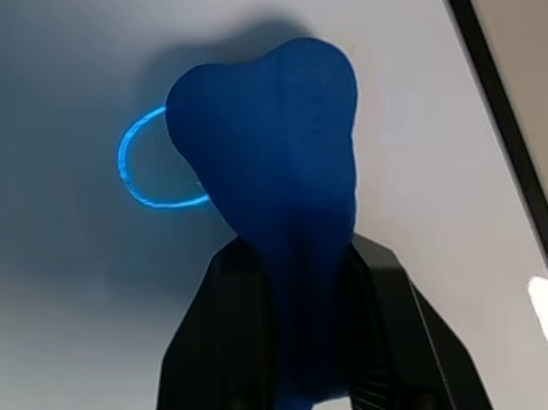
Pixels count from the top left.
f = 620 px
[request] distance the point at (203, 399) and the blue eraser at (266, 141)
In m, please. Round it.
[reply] About 0.06 m apart.
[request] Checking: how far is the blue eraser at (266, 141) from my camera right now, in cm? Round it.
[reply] The depth is 13 cm.
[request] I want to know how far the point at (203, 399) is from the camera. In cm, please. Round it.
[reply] That's 8 cm.
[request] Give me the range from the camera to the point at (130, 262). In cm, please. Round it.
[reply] It's 17 cm away.
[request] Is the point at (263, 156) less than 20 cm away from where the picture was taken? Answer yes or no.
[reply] yes
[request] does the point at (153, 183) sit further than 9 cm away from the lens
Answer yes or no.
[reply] yes
